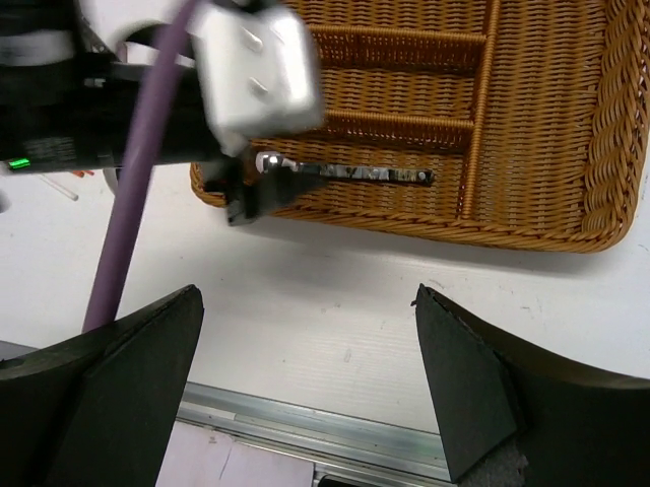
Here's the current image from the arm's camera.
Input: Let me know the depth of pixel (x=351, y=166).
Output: 40.7 centimeters.
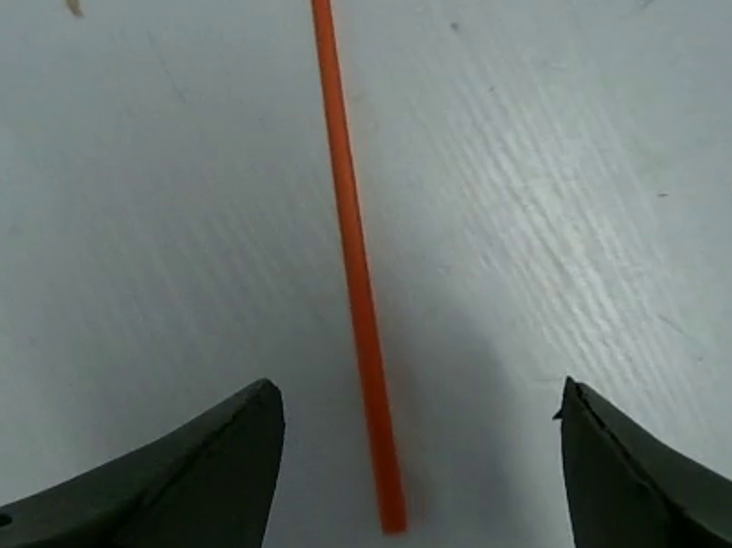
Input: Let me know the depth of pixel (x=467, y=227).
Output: 19.2 centimeters.
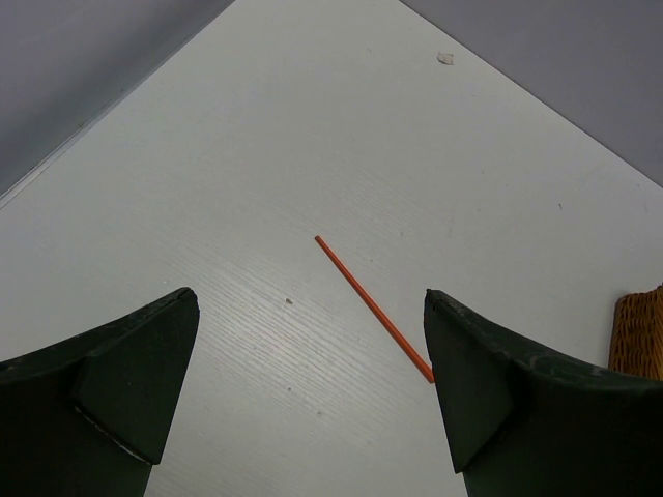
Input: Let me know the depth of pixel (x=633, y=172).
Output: 62.4 centimeters.
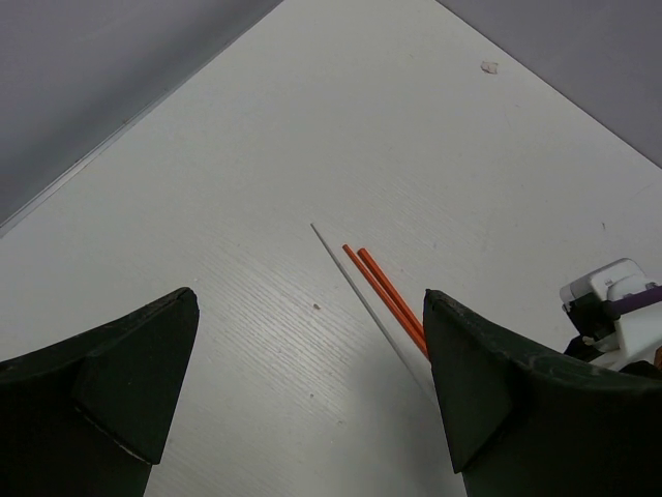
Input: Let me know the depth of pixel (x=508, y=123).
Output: 53.7 centimeters.
